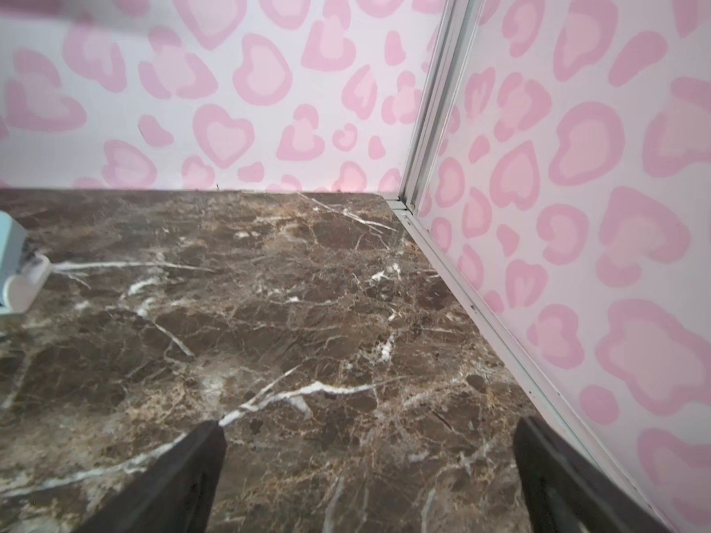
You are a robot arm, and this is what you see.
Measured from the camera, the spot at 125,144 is 0.377 metres away.
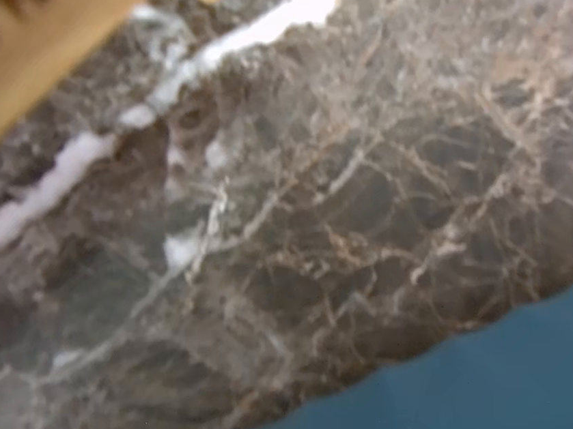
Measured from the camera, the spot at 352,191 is 0.097 metres away.
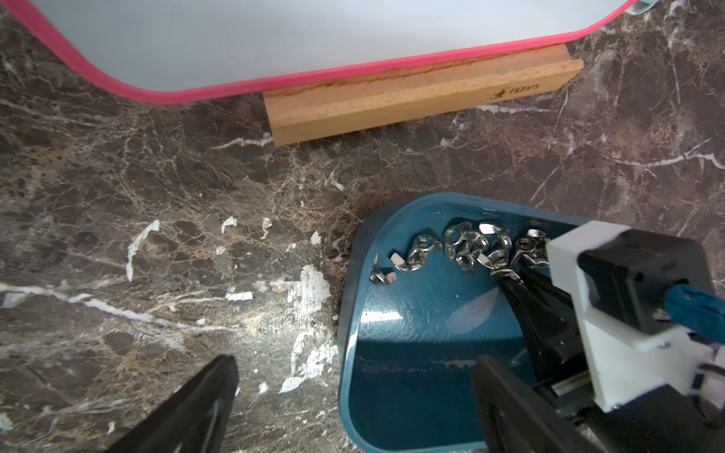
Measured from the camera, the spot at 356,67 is 0.123 metres away.
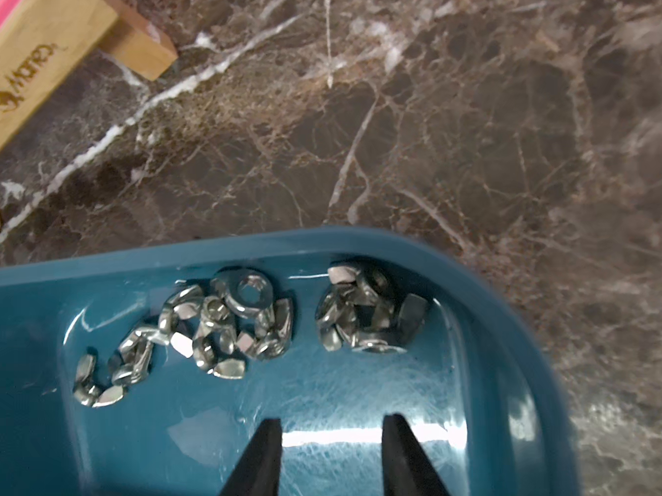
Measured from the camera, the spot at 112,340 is 0.180 metres away.
